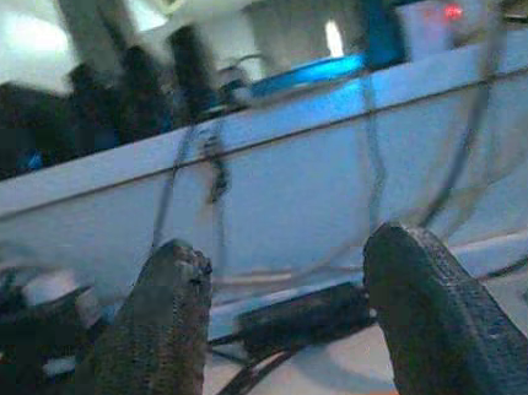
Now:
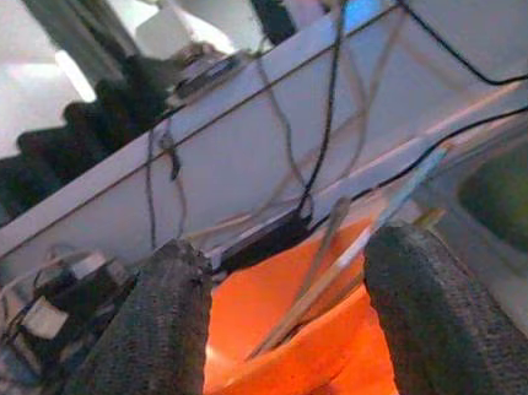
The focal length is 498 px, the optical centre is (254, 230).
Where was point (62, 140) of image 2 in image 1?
[55, 109]
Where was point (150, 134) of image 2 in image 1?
[189, 131]
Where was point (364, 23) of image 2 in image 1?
[515, 70]
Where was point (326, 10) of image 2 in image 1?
[459, 43]
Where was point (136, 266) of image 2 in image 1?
[116, 303]
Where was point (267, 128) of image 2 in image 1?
[350, 167]
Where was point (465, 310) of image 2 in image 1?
on the gripper
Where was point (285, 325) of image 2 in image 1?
out of view
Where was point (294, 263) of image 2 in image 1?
out of view
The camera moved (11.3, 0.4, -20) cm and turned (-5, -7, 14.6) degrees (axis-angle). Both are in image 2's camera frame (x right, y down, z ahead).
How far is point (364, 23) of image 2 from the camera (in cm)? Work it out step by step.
In image 1: (515, 70)
Lens distortion: small
Without the rotation = (515, 70) rotated by (5, 7, -14.6) degrees = (548, -70)
Disparity in x = 548 - 364 = 184 px
Pixels from centre = 548 - 254 = 294 px
Depth = (focal length * move right - pixels from centre * move ahead) / disparity = (498 * 11.3 - 294 * (-20)) / 184 = (5627.4 - (-5880)) / 184 = 11507.4 / 184 = 62.5 cm
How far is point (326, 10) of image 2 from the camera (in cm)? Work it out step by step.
In image 1: (459, 43)
Lens distortion: small
Without the rotation = (459, 43) rotated by (5, 7, -14.6) degrees = (478, -80)
Disparity in x = 478 - 326 = 152 px
Pixels from centre = 478 - 254 = 224 px
Depth = (focal length * move right - pixels from centre * move ahead) / disparity = (498 * 11.3 - 224 * (-20)) / 152 = (5627.4 - (-4480)) / 152 = 10107.4 / 152 = 66.5 cm
